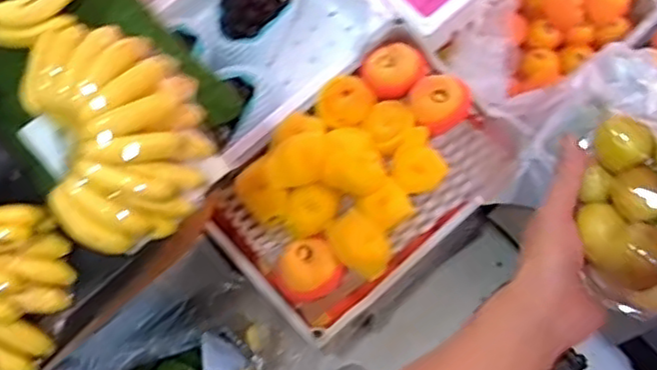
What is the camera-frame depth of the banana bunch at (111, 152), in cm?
71.9
